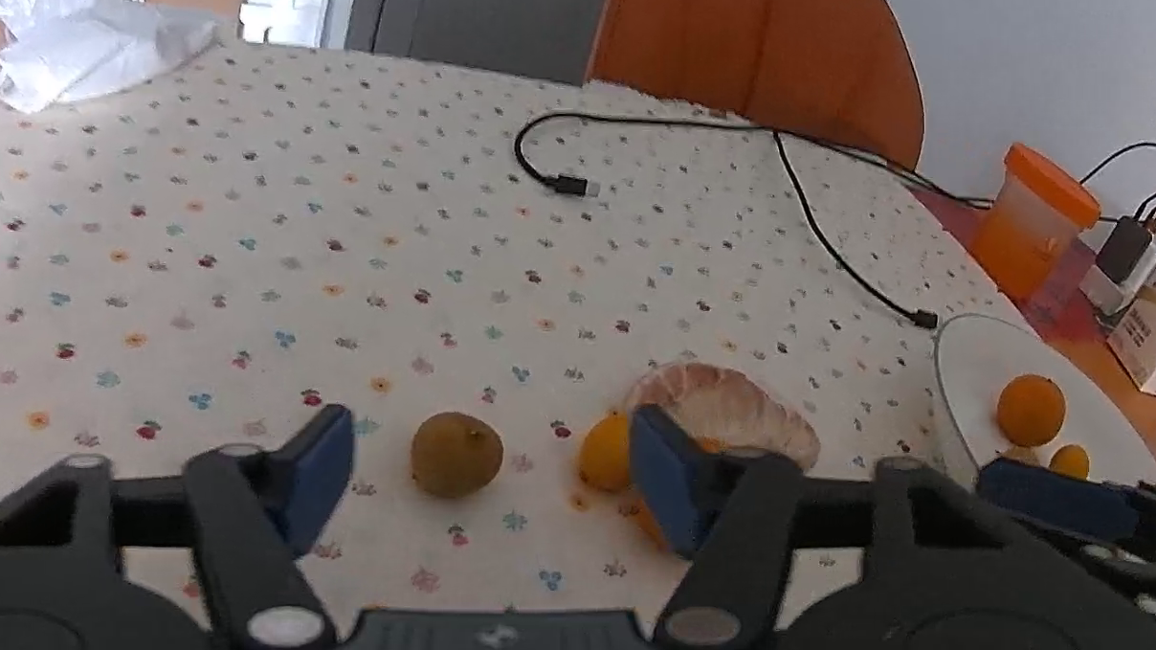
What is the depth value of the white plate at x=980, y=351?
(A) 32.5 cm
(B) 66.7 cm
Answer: A
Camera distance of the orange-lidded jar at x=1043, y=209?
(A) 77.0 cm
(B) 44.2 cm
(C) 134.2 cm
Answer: B
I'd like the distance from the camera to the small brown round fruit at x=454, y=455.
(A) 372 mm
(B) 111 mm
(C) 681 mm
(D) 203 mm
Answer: D
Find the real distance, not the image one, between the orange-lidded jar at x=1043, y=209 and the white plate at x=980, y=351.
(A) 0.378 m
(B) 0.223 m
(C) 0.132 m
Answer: B
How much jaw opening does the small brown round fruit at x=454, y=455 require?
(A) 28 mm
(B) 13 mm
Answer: A
